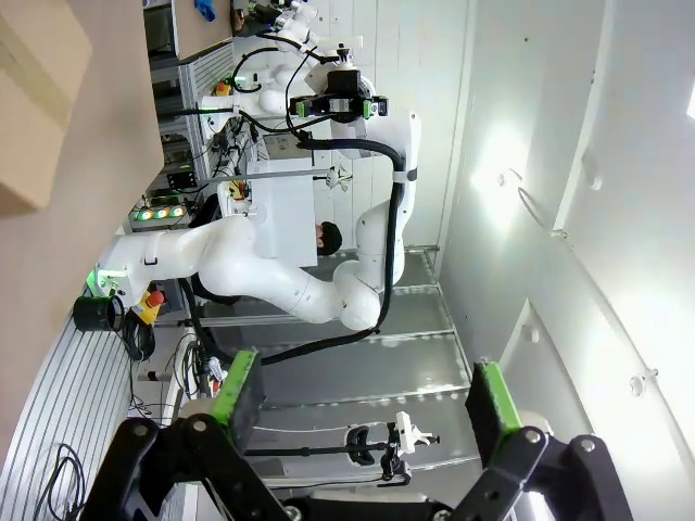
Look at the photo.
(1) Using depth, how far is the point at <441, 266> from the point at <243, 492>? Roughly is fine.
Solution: Around 4.0 meters.
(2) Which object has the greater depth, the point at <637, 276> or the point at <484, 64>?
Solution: The point at <484, 64>.
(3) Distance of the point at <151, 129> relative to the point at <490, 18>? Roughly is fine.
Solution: Around 2.6 meters.
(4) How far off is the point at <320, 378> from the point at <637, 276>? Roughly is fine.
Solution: Around 2.5 meters.
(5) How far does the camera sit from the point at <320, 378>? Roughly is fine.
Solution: Around 3.2 meters.
